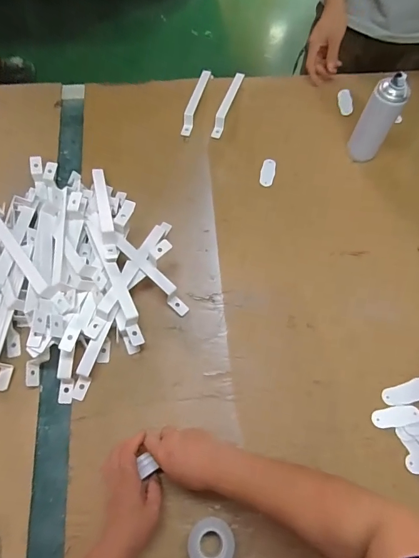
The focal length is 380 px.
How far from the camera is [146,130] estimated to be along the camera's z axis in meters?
0.864

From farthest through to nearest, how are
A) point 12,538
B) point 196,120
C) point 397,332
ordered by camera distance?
point 196,120 → point 397,332 → point 12,538

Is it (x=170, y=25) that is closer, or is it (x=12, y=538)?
(x=12, y=538)

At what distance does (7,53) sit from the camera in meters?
2.057

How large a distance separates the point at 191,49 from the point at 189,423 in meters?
2.643

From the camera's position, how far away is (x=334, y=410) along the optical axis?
608 mm

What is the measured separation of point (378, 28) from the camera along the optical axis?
922 millimetres

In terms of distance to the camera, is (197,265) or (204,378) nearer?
(204,378)

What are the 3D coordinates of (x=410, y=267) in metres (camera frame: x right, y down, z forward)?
(0.384, -0.023, 0.727)

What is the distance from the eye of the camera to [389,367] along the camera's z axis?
25.08 inches

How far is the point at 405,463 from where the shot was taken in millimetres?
567

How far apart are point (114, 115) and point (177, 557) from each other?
2.750 ft

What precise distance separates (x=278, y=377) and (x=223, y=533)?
0.240 m

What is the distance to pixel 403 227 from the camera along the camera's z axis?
0.763m

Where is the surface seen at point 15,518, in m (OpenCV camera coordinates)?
(-0.266, 0.331, 0.524)

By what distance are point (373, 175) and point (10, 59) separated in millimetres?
2103

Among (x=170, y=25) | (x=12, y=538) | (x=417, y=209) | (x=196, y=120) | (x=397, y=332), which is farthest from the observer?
(x=170, y=25)

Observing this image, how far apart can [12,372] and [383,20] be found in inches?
43.03

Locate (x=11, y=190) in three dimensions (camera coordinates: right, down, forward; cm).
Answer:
(-43.1, -19.2, 83.8)

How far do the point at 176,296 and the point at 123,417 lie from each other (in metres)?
0.214

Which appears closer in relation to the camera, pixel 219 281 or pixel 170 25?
pixel 219 281

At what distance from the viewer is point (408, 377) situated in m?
0.634

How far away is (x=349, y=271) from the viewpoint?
716mm
